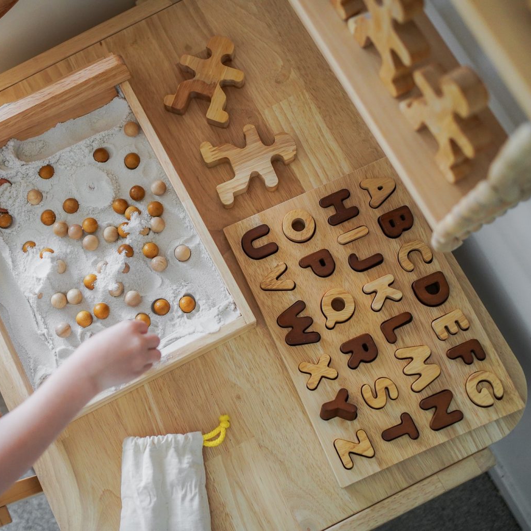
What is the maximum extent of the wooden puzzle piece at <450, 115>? 0.091 m.
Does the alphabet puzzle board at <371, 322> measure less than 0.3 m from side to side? Yes.
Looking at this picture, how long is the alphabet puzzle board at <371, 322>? 0.320 m.
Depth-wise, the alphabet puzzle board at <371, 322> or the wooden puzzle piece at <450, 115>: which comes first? The wooden puzzle piece.
